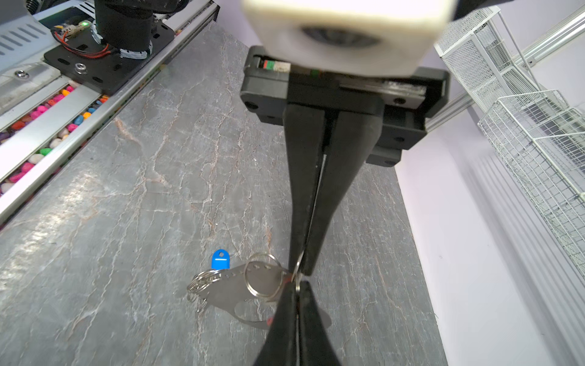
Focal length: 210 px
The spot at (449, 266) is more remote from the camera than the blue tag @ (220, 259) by twenty-six centimetres.
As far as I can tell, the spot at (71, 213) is twenty centimetres from the camera.
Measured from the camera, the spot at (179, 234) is twenty-five centimetres away.
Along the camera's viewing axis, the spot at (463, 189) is fifty-seven centimetres out.
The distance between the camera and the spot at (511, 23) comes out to fifty-two centimetres.
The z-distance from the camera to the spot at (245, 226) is thirty centimetres.
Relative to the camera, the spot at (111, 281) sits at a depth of twenty centimetres.
